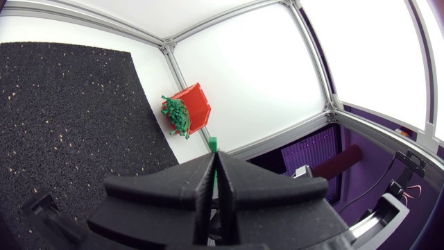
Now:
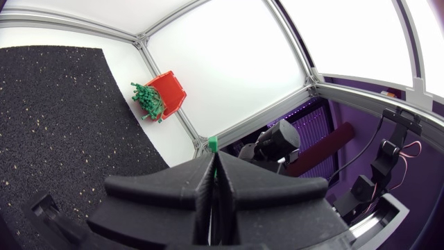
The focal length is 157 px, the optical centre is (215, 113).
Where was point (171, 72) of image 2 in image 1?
[197, 84]
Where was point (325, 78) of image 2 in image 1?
[344, 106]
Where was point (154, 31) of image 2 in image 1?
[182, 37]
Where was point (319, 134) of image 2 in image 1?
[326, 153]
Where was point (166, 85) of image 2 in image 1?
[192, 97]
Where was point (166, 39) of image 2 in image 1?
[194, 48]
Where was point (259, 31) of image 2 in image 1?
[287, 52]
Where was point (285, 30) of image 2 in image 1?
[312, 54]
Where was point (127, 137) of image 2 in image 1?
[154, 152]
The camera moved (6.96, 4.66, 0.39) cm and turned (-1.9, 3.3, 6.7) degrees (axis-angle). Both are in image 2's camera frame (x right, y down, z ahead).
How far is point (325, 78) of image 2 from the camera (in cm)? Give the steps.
In image 1: (344, 106)
Lens distortion: too large to triangulate
Depth by eye ≈ 68.5 cm
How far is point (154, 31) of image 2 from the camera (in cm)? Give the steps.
In image 1: (182, 37)
Lens distortion: too large to triangulate
Depth by eye ≈ 73.6 cm
